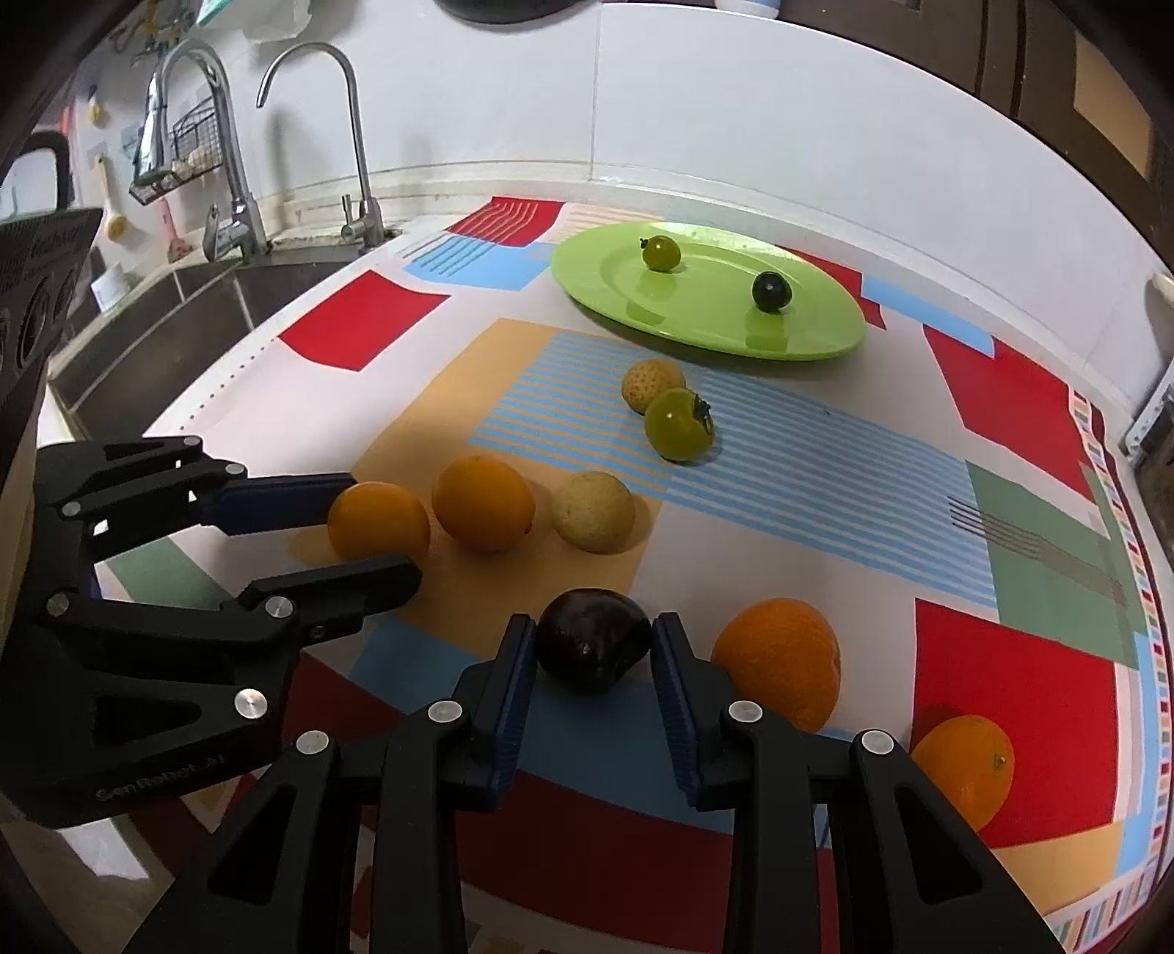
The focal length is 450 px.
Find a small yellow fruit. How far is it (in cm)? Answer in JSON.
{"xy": [593, 508], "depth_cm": 14.3}
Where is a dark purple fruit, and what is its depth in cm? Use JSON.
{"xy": [593, 634], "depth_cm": 10.7}
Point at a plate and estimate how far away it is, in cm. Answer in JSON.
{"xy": [698, 303], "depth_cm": 26.7}
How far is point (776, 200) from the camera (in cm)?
32.1
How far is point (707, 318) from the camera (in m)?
0.26
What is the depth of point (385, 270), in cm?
28.3
